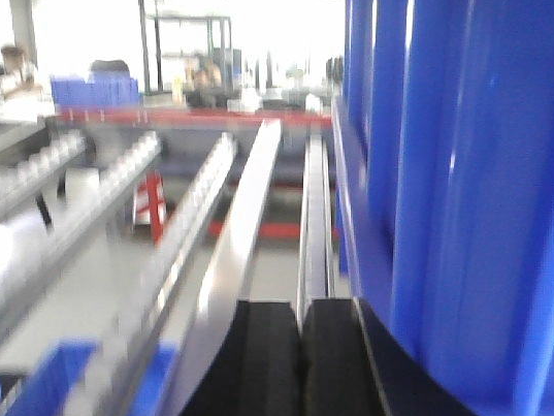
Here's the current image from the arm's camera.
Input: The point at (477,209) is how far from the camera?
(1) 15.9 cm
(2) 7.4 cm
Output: 1
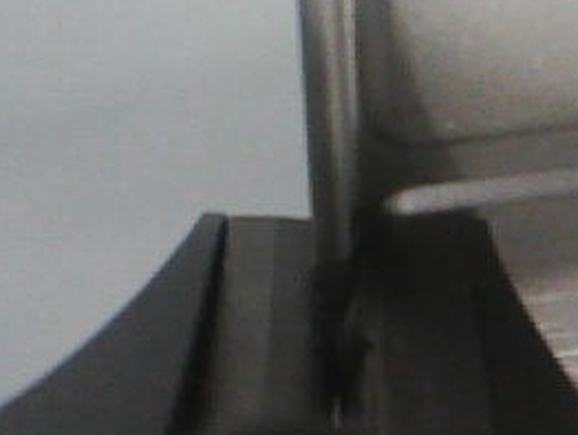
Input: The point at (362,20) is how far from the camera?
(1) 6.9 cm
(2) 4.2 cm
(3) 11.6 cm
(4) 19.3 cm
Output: 3
